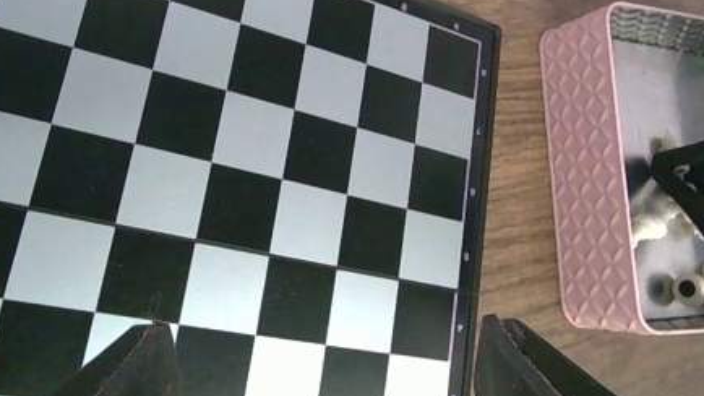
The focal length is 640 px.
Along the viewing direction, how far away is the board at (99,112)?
Close to 9.7 in.

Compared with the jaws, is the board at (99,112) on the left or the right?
Easy: left.

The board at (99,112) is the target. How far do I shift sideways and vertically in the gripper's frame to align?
Move 3.5 in left and 1.1 in down.

